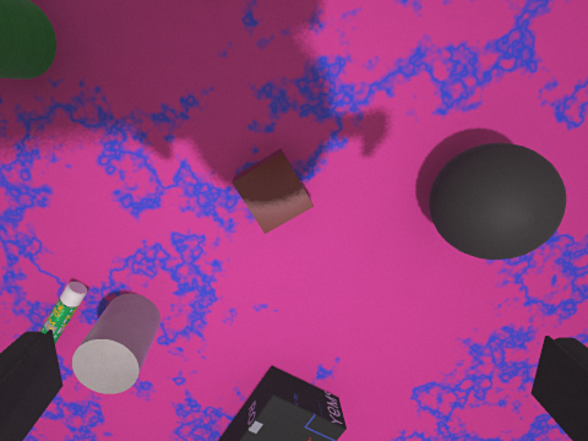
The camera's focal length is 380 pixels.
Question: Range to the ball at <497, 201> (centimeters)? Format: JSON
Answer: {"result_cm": 20.1}

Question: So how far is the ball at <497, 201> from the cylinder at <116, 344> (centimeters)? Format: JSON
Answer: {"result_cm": 22.3}

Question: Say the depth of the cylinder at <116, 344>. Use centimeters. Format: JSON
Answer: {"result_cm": 21.9}

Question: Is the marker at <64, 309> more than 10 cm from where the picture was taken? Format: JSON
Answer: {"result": true}

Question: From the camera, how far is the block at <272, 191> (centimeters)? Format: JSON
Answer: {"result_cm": 23.4}

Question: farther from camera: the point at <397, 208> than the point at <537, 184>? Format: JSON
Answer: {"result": true}

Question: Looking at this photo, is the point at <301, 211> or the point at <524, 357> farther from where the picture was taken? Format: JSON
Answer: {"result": "point at <524, 357>"}

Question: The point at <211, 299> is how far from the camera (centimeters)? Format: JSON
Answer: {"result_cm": 27.5}

